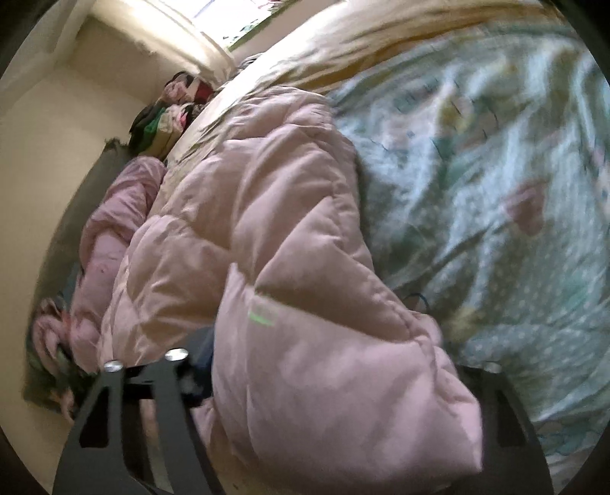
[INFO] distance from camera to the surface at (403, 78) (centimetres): 18
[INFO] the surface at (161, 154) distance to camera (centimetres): 154
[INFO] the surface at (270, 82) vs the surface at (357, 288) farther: surface at (270, 82)
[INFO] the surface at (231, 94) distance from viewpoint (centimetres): 84
